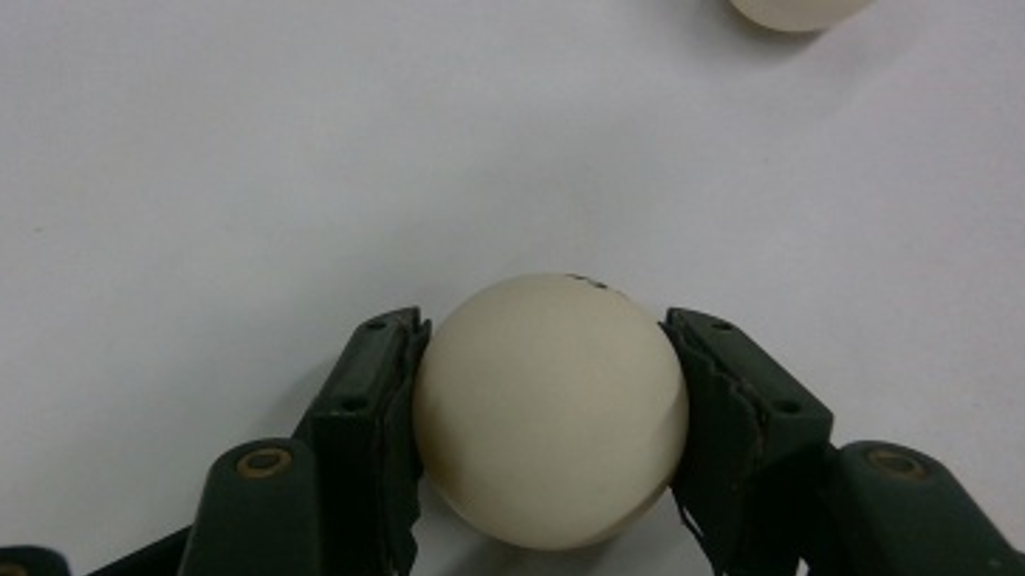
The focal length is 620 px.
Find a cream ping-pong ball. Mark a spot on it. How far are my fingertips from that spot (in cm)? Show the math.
Where the fingertips would meet: pixel (537, 380), depth ~ 11.4 cm
Cream ping-pong ball: pixel (549, 416), depth ~ 6.7 cm
Forward = object depth - fingertip depth = 6.7 - 11.4 = -4.7 cm
Right of the fingertips ~ -0.3 cm
Down from the fingertips ~ 0.1 cm
Straight-line distance = sqrt(forward**2 + right**2 + down**2) = sqrt((-4.7)**2 + (-0.3)**2 + 0.1**2) = 4.7 cm
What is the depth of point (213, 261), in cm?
12.3
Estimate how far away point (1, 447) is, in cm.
11.1
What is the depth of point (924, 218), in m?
0.12
